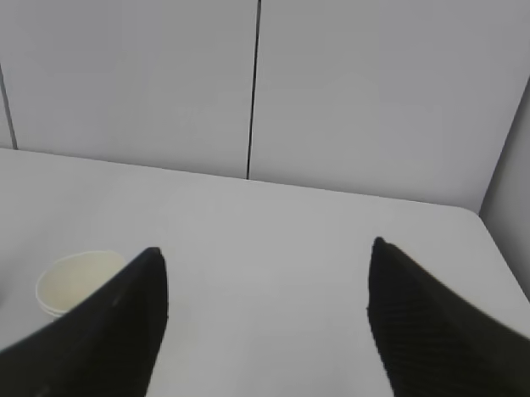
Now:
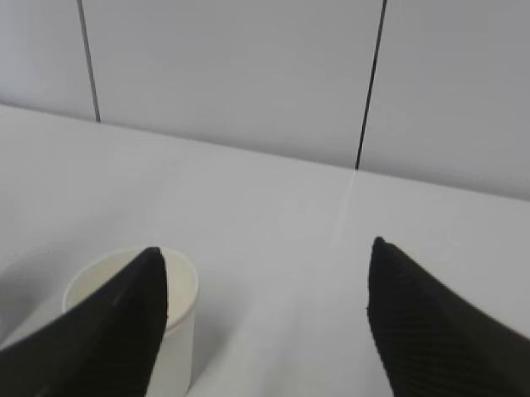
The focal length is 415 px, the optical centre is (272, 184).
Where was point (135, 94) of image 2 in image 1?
[51, 123]
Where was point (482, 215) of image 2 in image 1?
[338, 207]
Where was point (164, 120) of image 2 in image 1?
[80, 145]
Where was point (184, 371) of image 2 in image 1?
hidden
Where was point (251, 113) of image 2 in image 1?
[159, 136]
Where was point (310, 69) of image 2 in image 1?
[206, 102]
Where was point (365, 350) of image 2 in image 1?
[251, 309]
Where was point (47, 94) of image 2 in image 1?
out of view
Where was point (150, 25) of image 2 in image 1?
[63, 64]
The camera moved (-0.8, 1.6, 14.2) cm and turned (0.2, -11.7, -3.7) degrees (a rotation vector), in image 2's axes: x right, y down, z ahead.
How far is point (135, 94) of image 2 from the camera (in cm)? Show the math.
Match in image 1: (51, 123)
Lens distortion: small
With the camera's turn undone = (51, 123) rotated by (-0.2, 11.7, 3.7) degrees = (154, 119)
Disparity in y = 119 - 94 = 25 px
Pixels from centre = 119 - 184 = -65 px
Depth = (focal length * move down - pixels from centre * move ahead) / disparity = (415 * 1.6 - (-65) * 14.2) / 25 = (664 - (-923)) / 25 = 1587 / 25 = 63.5 cm
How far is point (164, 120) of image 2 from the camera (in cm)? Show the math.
Match in image 1: (80, 145)
Lens distortion: small
With the camera's turn undone = (80, 145) rotated by (-0.2, 11.7, 3.7) degrees = (178, 140)
Disparity in y = 140 - 120 = 20 px
Pixels from centre = 140 - 184 = -44 px
Depth = (focal length * move down - pixels from centre * move ahead) / disparity = (415 * 1.6 - (-44) * 14.2) / 20 = (664 - (-624.8)) / 20 = 1288.8 / 20 = 64.4 cm
